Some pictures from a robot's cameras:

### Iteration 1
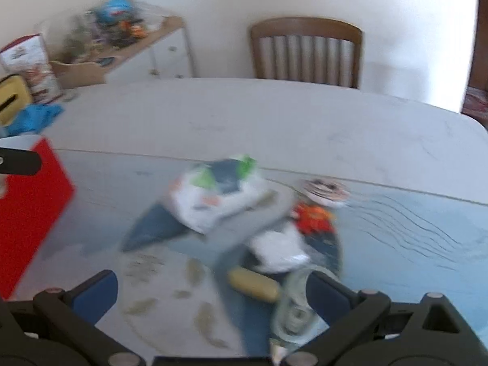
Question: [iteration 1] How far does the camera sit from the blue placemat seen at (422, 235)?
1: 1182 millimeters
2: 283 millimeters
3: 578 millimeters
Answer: 2: 283 millimeters


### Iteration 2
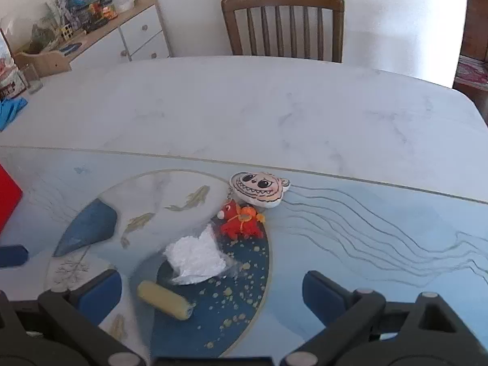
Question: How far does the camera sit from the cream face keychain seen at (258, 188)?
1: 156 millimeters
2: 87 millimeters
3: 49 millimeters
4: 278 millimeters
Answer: 4: 278 millimeters

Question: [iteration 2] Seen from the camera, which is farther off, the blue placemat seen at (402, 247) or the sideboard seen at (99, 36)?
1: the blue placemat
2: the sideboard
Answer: 2: the sideboard

